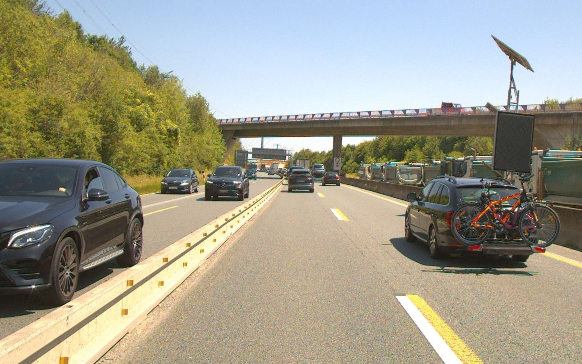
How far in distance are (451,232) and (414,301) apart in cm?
256

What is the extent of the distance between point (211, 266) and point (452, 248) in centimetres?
401

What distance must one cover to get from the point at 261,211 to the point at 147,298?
16.0m

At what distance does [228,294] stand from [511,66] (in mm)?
18514

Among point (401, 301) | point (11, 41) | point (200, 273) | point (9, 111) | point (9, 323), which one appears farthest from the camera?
point (11, 41)

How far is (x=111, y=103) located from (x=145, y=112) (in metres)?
11.2

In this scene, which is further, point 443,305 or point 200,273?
point 200,273

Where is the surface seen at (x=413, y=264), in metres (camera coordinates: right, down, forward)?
(2.07, 1.31, 10.42)

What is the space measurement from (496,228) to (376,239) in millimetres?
4708

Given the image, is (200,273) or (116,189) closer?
(200,273)

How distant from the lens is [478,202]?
9.41 meters

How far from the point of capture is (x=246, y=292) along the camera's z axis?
7.90 meters

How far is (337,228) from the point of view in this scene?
54.7 ft

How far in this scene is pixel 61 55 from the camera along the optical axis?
43.7m

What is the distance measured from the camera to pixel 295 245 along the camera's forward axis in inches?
499

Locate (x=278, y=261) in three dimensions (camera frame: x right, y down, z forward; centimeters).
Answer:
(-21, 127, 1054)

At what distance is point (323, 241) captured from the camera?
13550 mm

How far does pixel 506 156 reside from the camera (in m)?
22.4

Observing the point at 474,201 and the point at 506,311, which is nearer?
the point at 506,311

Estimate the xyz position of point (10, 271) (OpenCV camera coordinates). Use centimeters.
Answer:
(-326, 99, 743)

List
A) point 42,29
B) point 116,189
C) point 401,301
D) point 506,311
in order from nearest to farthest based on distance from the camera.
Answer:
point 506,311 → point 401,301 → point 116,189 → point 42,29

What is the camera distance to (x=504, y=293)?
26.0 feet

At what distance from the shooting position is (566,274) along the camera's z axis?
9.43 metres
